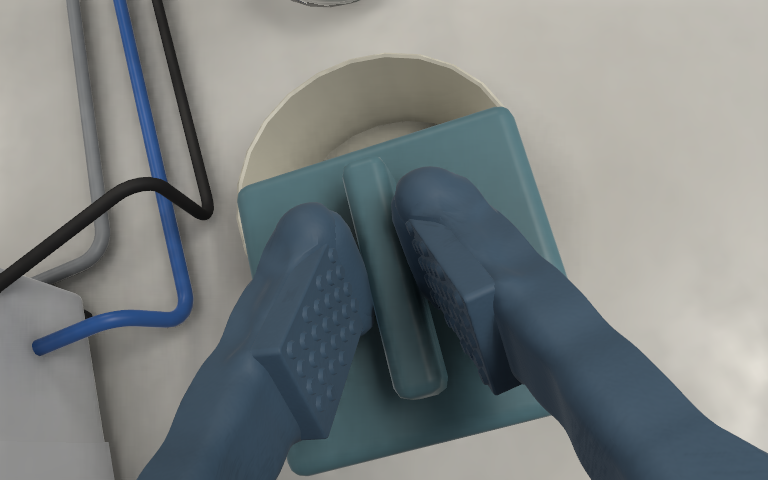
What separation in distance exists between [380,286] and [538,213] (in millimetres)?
41

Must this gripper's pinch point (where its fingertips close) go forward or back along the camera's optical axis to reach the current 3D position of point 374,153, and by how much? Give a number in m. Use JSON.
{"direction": "forward", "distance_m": 0.020}

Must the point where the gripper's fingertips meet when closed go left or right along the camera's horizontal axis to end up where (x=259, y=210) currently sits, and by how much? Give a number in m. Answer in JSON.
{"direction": "left", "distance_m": 0.030}

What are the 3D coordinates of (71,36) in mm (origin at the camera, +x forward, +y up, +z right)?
(508, 161, -247)

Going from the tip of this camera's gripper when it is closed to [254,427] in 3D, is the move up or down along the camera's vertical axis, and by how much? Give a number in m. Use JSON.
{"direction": "down", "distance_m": 0.028}

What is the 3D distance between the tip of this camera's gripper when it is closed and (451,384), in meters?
0.034

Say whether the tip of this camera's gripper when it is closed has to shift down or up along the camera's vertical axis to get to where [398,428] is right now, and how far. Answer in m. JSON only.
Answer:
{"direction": "down", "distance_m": 0.040}

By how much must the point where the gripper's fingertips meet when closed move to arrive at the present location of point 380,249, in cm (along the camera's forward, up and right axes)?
(-0.4, -0.1, 0.0)

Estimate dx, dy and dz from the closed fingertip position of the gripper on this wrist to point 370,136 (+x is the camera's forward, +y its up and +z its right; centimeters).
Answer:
(29.5, 7.0, -0.9)

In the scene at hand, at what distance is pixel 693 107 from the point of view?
390mm

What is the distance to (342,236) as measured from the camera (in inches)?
4.90

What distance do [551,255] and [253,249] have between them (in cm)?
7.0

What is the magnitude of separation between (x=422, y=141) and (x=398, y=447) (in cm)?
7.0

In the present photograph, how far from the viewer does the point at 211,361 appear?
0.104 meters

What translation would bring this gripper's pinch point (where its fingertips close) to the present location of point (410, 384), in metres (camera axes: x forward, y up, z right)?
(-0.011, -0.027, 0.005)

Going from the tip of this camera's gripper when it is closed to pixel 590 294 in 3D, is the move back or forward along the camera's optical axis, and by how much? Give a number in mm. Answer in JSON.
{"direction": "forward", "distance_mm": 234}

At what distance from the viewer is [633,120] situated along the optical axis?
0.396 metres

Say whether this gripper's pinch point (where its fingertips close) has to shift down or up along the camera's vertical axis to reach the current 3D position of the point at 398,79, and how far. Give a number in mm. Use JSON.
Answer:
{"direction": "up", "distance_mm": 97}

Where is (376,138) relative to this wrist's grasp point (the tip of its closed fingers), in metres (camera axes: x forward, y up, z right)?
(0.294, 0.068, -0.005)

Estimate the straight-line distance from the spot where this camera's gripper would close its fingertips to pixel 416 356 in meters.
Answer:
0.025
